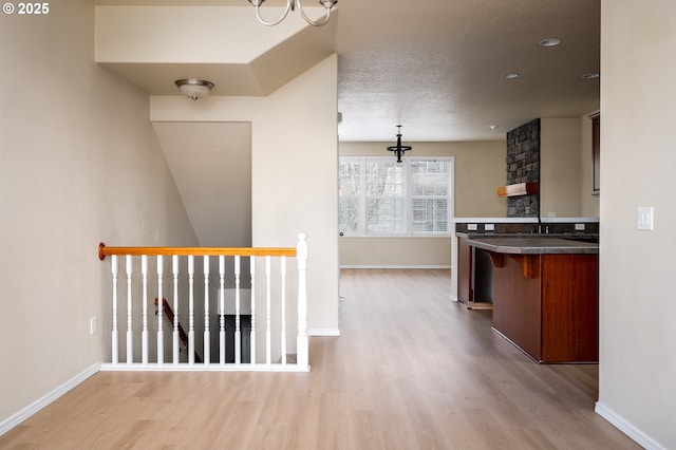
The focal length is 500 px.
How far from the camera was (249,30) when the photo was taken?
371 cm

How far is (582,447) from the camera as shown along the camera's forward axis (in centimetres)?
240

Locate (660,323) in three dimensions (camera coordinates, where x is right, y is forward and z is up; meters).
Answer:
(1.50, 2.30, -0.46)

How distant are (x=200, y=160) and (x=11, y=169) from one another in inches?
97.0

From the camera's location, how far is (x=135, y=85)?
169 inches

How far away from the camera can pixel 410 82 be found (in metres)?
5.65

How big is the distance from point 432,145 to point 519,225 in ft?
13.7

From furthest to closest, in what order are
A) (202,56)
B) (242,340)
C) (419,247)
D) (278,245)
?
(419,247), (242,340), (278,245), (202,56)

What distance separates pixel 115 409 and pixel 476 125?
23.3 feet

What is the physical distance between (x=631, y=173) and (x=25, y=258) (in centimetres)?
332

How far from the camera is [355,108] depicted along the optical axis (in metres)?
7.07

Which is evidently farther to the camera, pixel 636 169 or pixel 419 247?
pixel 419 247

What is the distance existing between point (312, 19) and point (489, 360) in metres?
2.96

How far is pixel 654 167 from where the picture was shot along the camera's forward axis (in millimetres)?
2361

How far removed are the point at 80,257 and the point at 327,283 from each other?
2119 millimetres

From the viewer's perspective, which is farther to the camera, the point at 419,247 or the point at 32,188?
the point at 419,247

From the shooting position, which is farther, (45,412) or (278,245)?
(278,245)

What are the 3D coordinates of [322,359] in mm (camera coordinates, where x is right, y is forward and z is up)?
(-120, 3877, -1053)

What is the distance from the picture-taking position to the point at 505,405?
9.68 feet

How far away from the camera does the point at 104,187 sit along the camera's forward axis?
148 inches

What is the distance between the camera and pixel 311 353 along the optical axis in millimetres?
4074

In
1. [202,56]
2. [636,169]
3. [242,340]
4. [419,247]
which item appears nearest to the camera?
[636,169]

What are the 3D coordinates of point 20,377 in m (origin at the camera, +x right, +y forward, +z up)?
(-1.77, 2.77, -0.85)
